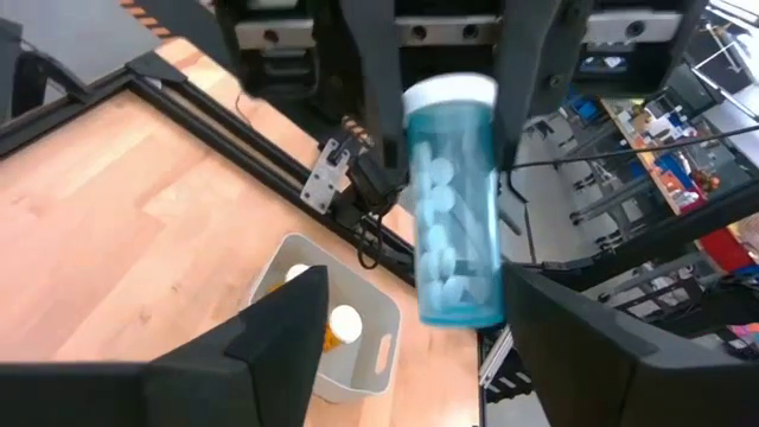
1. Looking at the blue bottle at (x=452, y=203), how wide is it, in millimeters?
22 mm
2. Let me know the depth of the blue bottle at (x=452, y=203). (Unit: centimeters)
10.1 cm
